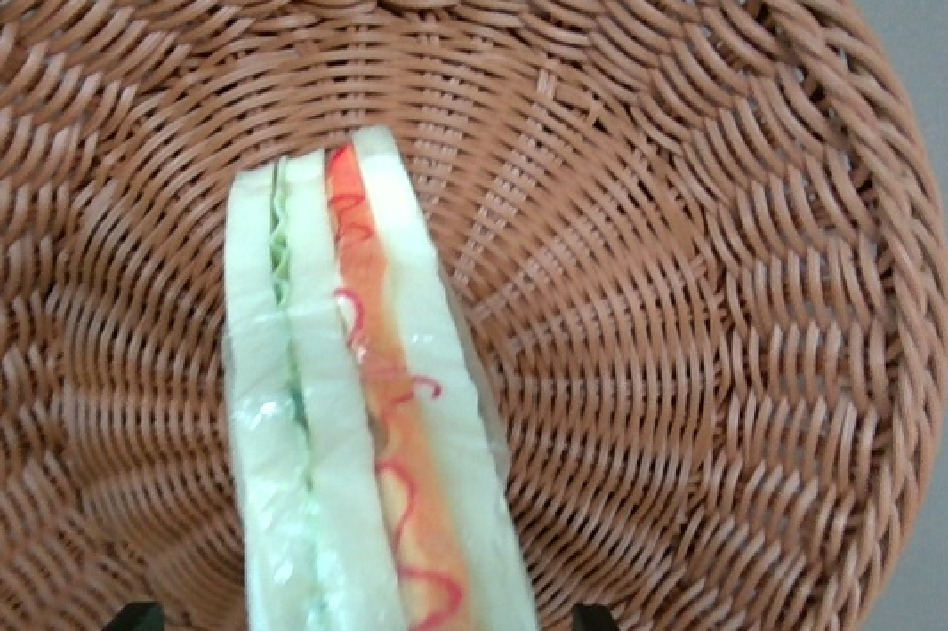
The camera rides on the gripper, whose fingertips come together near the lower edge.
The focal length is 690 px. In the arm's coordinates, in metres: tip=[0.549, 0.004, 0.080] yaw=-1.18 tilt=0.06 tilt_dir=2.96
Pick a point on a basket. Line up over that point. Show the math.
Basket: at (666, 159)
Spot straight below the gripper: (373, 615)
Offset right in the picture ≈ 0.083 m
Offset up in the picture ≈ 0.111 m
Picture right, in the arm's axes = (cos(yaw), sin(yaw)) = (cos(-1.18), sin(-1.18)) = (0.381, -0.925)
Picture up, in the arm's axes = (-sin(yaw), cos(yaw)) = (0.925, 0.381)
Move = offset right × picture right + offset up × picture up = 0.083 × (0.381, -0.925) + 0.111 × (0.925, 0.381) = (0.134, -0.034) m
Target = tip + move = (0.549, 0.004) + (0.134, -0.034) = (0.683, -0.030) m
Distance to move = √(0.134² + (-0.034)²) = 0.138 m
Lined up before the move (within 0.02 m)? 0.138 ≥ 0.02, so no
